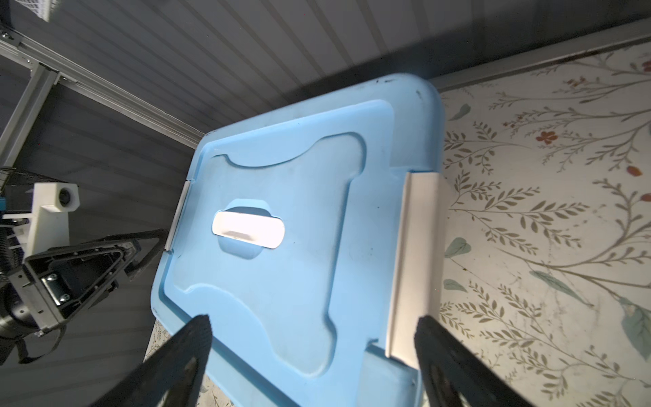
From this vantage point, how far off is the blue lid in m? Return JSON. Answer: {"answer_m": 0.19}
Does the direction the gripper faces take it within 0.048 m of the blue lid? Return JSON. Answer: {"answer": true}
